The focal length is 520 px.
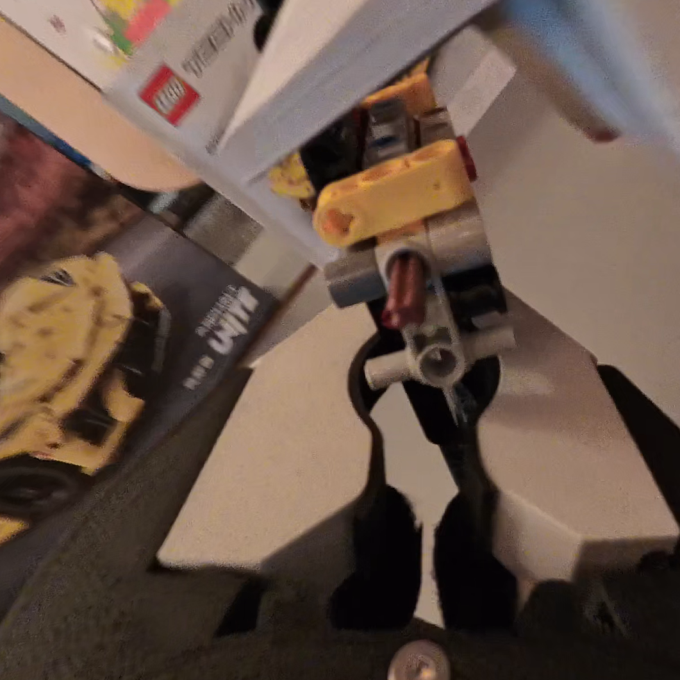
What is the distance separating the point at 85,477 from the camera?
0.450 m

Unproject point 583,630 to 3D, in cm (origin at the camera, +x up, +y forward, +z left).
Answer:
(-3.2, 5.4, -2.7)

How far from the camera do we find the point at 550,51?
5.7 centimetres

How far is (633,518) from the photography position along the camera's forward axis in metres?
0.063

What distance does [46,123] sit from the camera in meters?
0.374

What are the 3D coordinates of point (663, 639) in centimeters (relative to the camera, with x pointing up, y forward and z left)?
(-3.2, 5.2, -3.6)

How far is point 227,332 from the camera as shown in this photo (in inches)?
18.09

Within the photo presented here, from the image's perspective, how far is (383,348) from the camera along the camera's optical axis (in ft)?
0.336

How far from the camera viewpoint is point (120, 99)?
320mm

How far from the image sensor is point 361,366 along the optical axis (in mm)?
97

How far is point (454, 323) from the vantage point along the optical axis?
0.257 feet
